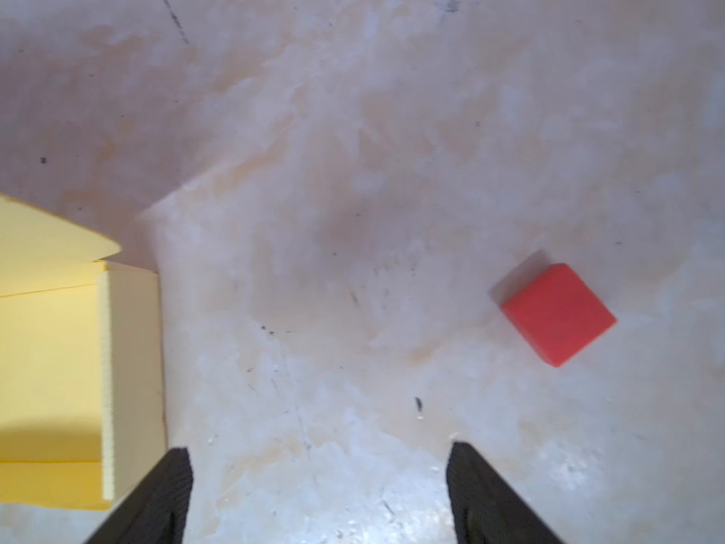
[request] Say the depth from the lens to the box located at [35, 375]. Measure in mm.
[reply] ~207 millimetres
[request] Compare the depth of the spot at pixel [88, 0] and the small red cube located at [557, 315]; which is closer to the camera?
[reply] the small red cube located at [557, 315]
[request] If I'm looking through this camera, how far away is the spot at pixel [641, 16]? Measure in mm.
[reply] ~183 millimetres
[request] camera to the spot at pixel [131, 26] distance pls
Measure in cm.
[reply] ~21 centimetres
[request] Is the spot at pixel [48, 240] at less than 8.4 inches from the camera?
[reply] yep
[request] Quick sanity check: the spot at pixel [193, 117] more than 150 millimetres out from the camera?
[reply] yep
